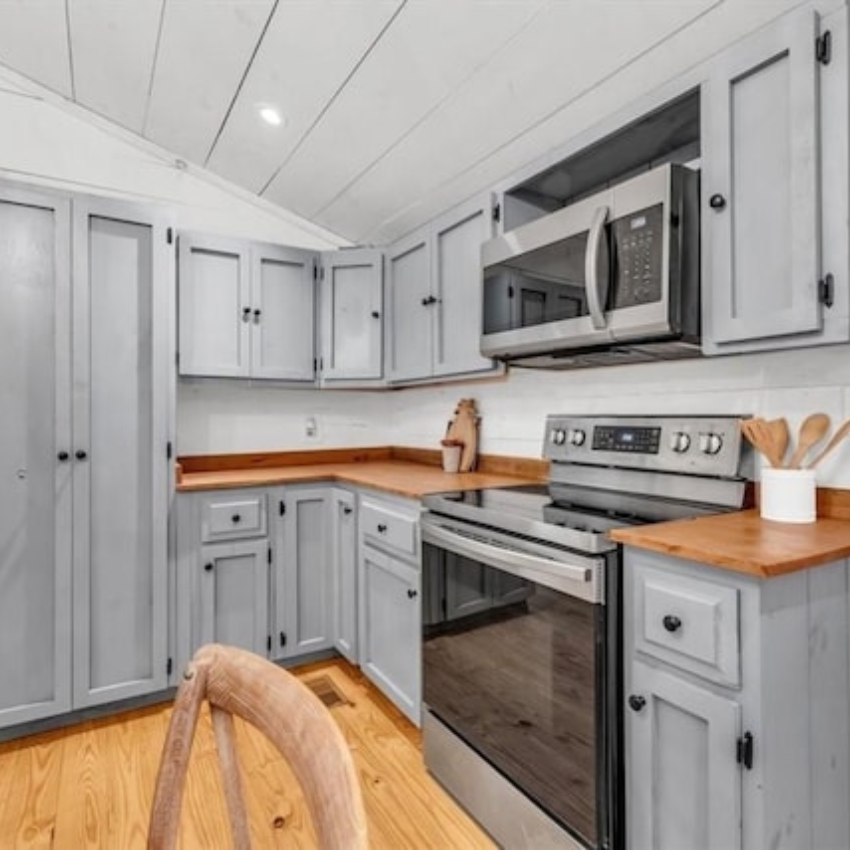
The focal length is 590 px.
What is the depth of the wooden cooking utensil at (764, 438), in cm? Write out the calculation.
Edge pixels: (771, 419), (772, 467)
Physical size: about 12.3 cm
Size in pixels = sqrt((772 - 771)^2 + (467 - 419)^2) = 48 px
Depth = focal length * physical size / size in pixels = 590 * 12.3 / 48 = 151.2 cm
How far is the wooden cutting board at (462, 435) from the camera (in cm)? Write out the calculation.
Edge pixels: (465, 398), (459, 472)
Physical size: about 36.2 cm
Size in pixels = sqrt((465 - 459)^2 + (472 - 398)^2) = 74 px
Depth = focal length * physical size / size in pixels = 590 * 36.2 / 74 = 288.6 cm
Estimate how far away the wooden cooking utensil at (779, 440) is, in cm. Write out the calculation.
Edge pixels: (776, 418), (782, 468)
Physical size: about 12.8 cm
Size in pixels = sqrt((782 - 776)^2 + (468 - 418)^2) = 50 px
Depth = focal length * physical size / size in pixels = 590 * 12.8 / 50 = 151.0 cm
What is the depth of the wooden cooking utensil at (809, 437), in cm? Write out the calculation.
Edge pixels: (823, 413), (792, 469)
Physical size: about 16.0 cm
Size in pixels = sqrt((823 - 792)^2 + (469 - 413)^2) = 64 px
Depth = focal length * physical size / size in pixels = 590 * 16.0 / 64 = 147.5 cm
